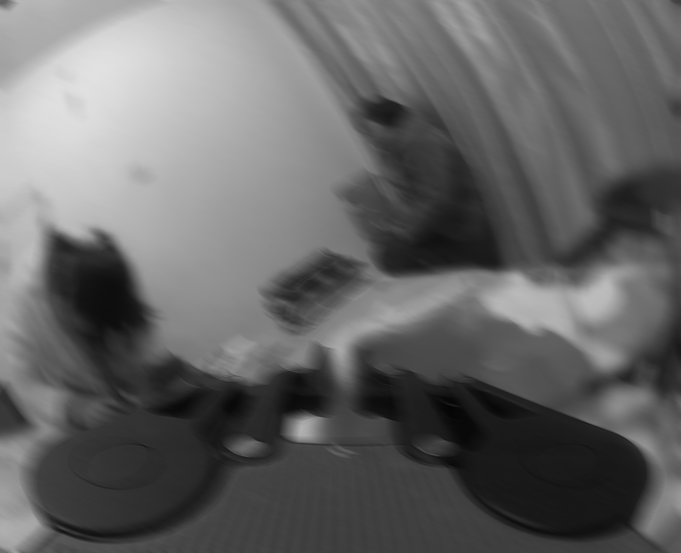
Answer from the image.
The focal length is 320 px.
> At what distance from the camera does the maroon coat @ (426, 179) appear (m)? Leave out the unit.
1.18
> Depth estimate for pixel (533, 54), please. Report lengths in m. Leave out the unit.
0.74
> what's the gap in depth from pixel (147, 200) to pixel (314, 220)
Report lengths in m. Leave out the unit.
0.40
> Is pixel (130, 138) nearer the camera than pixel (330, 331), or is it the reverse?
pixel (330, 331)
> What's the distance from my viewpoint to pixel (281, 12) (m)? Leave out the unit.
1.49
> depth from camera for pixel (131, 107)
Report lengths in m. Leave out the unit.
1.33
